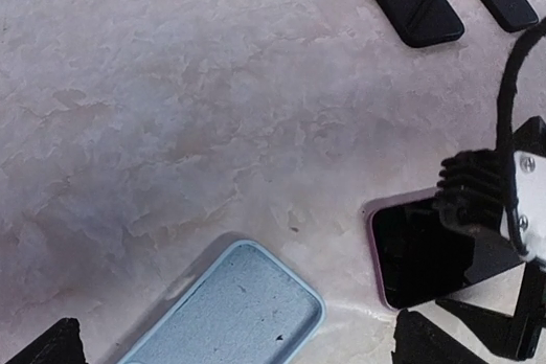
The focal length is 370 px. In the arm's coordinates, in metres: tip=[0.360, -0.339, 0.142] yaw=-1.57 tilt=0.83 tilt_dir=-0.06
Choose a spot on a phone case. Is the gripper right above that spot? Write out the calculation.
Phone case: at (244, 319)
Going straight down, the gripper lands at: (227, 315)
Offset right in the image ≈ 0.010 m
Offset up in the image ≈ -0.002 m
Image right, in the arm's axes = (cos(yaw), sin(yaw)) = (cos(-1.57), sin(-1.57)) = (0.001, -1.000)
Image up, in the arm's axes = (-sin(yaw), cos(yaw)) = (1.000, 0.001)
Move = offset right × image right + offset up × image up = 0.010 × (0.001, -1.000) + (-0.002) × (1.000, 0.001) = (-0.002, -0.010) m
New position = tip + move = (0.360, -0.339) + (-0.002, -0.010) = (0.358, -0.349) m
Distance to move = √((-0.002)² + (-0.010)²) = 0.010 m
Lined up (within 0.02 m)? 0.010 < 0.02, so yes
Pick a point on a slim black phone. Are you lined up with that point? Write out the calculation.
Slim black phone: at (425, 20)
Going straight down, the gripper lands at: (227, 315)
Offset right in the image ≈ 0.185 m
Offset up in the image ≈ 0.234 m
Image right, in the arm's axes = (cos(yaw), sin(yaw)) = (cos(-1.57), sin(-1.57)) = (0.001, -1.000)
Image up, in the arm's axes = (-sin(yaw), cos(yaw)) = (1.000, 0.001)
Move = offset right × image right + offset up × image up = 0.185 × (0.001, -1.000) + 0.234 × (1.000, 0.001) = (0.234, -0.185) m
New position = tip + move = (0.360, -0.339) + (0.234, -0.185) = (0.594, -0.524) m
Distance to move = √(0.234² + (-0.185)²) = 0.298 m
Lined up (within 0.02 m)? 0.298 ≥ 0.02, so no
